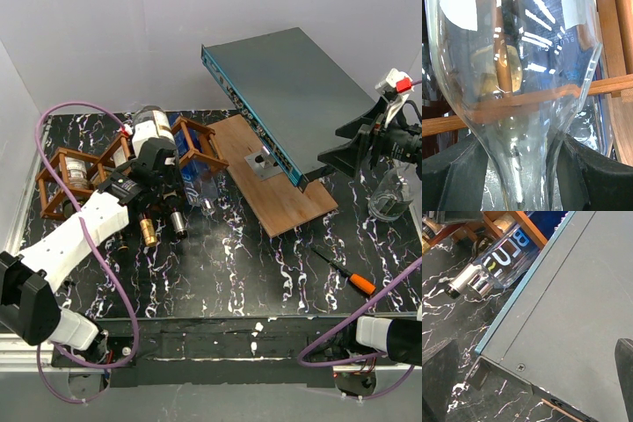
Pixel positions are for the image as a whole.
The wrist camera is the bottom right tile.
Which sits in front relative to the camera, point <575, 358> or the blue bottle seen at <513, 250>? point <575, 358>
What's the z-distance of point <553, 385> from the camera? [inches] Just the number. 7.8
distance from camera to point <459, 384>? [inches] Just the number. 21.7
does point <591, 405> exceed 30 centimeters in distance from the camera No.
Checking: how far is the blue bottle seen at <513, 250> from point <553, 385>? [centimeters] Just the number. 36.1
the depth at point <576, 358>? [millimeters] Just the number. 205
